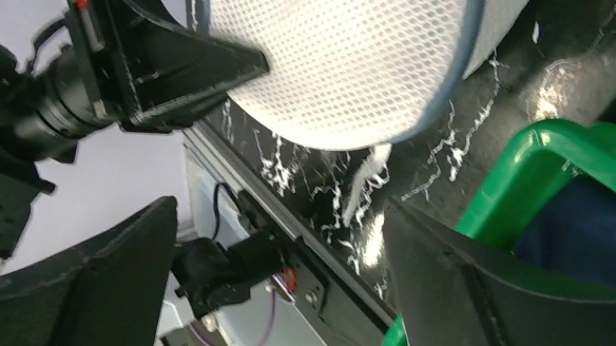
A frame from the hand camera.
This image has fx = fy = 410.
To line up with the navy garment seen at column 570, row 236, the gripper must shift right.
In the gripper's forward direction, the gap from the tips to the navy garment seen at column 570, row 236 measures 0.012 m.
